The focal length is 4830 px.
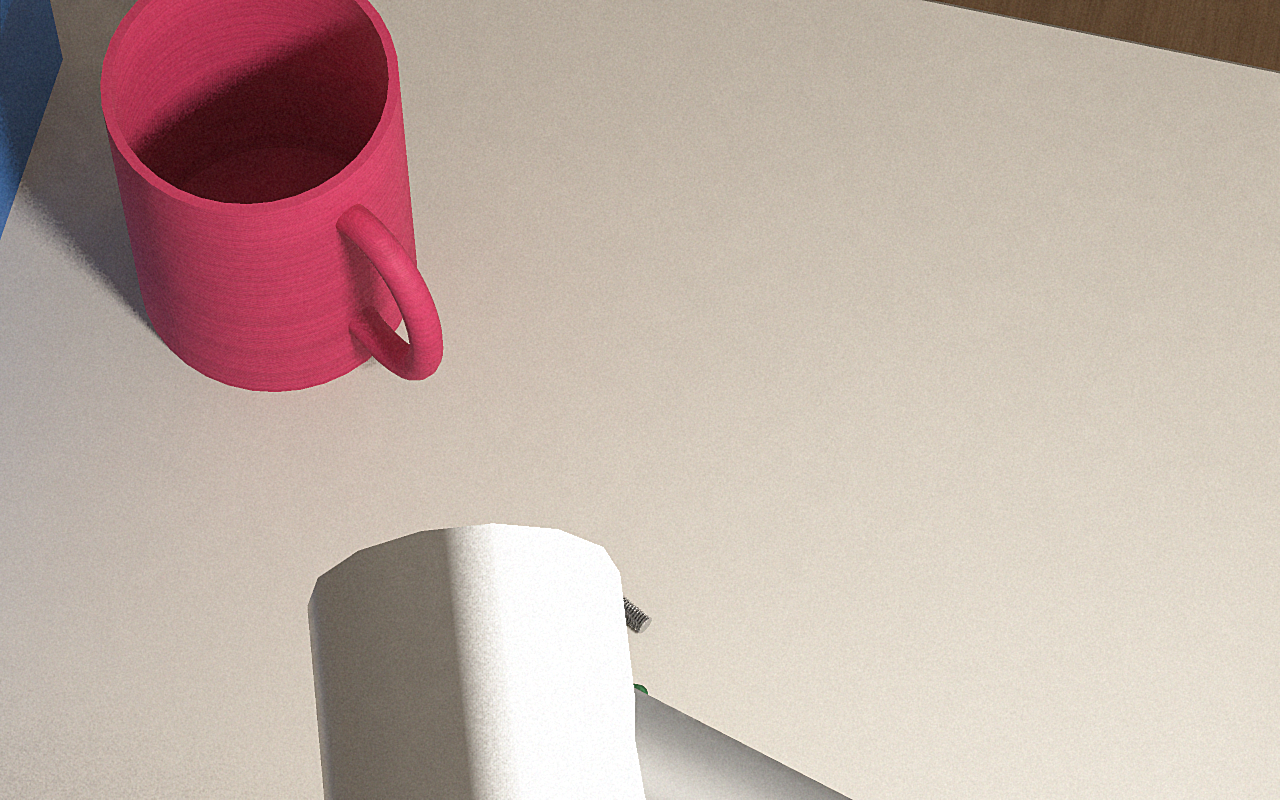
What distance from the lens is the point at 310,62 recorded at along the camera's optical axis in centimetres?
143.4

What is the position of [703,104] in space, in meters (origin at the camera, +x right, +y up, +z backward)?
(0.020, 0.092, -1.496)

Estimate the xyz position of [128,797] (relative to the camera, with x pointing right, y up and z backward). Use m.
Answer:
(-0.148, -0.115, -1.398)

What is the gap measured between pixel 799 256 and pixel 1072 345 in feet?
0.29

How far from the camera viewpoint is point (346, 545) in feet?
4.70

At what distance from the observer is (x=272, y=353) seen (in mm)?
1430

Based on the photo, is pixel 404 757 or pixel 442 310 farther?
pixel 442 310

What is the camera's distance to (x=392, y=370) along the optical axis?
1.42 meters

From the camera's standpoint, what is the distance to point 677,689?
1.41 meters

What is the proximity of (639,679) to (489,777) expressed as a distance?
1.382 feet

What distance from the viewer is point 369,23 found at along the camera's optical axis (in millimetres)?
1381

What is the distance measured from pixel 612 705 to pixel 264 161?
499 millimetres

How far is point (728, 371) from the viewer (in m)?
1.46

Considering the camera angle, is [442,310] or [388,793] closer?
[388,793]

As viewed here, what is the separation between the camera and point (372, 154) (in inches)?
53.51

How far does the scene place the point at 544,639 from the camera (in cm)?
101.0

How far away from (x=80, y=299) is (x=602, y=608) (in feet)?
1.56

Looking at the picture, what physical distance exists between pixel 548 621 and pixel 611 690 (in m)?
0.02

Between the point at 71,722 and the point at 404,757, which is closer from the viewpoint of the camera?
the point at 404,757

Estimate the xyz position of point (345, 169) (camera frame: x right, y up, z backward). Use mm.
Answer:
(-83, 65, -1356)

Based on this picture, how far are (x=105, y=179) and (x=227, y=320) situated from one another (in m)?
0.10
